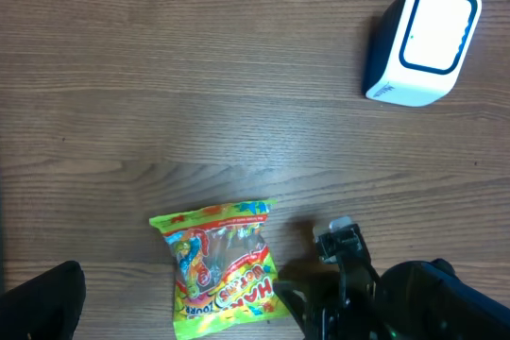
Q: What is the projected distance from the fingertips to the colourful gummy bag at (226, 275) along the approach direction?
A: Roughly 0.188 meters.
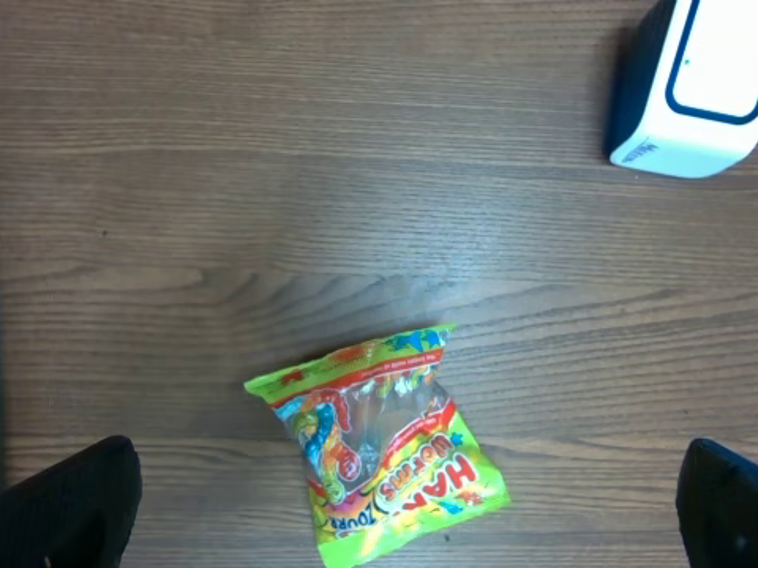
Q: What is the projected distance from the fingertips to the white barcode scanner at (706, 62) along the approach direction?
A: Roughly 0.302 meters.
